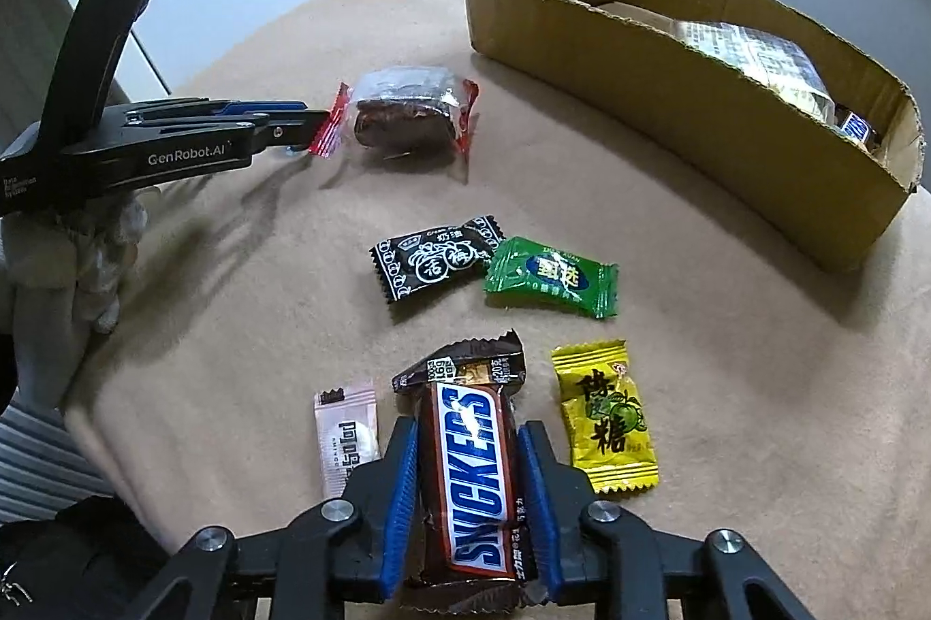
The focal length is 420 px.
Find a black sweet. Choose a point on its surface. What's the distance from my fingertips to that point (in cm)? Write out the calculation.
Where the fingertips would meet: pixel (467, 441), depth ≈ 12.9 cm
Black sweet: pixel (438, 260), depth ≈ 14.7 cm
Ahead = object depth - fingertip depth = 14.7 - 12.9 = 1.8 cm
Right of the fingertips ≈ -1.0 cm
Down from the fingertips ≈ -6.0 cm
Total distance = √(ahead² + right² + down²) = √(1.8² + (-1.0)² + (-6.0)²) = 6.3 cm
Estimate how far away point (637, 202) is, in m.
0.165
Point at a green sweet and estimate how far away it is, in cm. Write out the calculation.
Pixel: (551, 277)
Edges: (490, 263), (617, 290)
Size in the image = √((617 - 490)² + (290 - 263)²) = 130 px
Actual size ≈ 4.7 cm
Distance = focal length × actual size / size in the image = 420 × 4.7 / 130 = 15.2 cm
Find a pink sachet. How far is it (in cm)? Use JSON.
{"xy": [346, 437], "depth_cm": 12.8}
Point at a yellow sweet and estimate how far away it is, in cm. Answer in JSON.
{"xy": [605, 420], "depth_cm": 11.6}
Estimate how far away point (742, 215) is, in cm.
15.7
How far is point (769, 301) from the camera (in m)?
0.137
